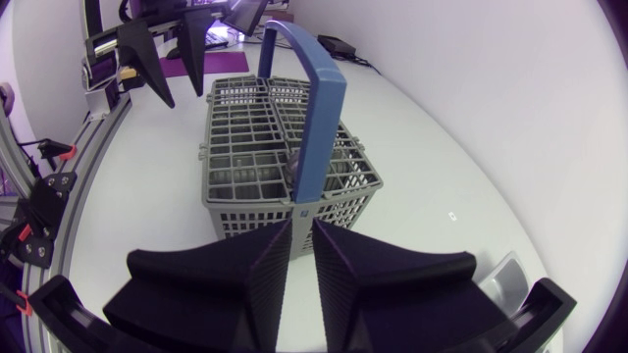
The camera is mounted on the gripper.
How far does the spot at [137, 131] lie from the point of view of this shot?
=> The camera is 34.9 cm from the spot at [137, 131].
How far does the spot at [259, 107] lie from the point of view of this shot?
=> The camera is 24.5 cm from the spot at [259, 107].
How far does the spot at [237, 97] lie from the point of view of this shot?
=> The camera is 25.5 cm from the spot at [237, 97].
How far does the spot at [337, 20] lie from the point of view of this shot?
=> The camera is 113.5 cm from the spot at [337, 20].
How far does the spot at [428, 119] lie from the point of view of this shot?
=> The camera is 63.0 cm from the spot at [428, 119].
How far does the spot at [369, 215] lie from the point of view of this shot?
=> The camera is 31.0 cm from the spot at [369, 215].
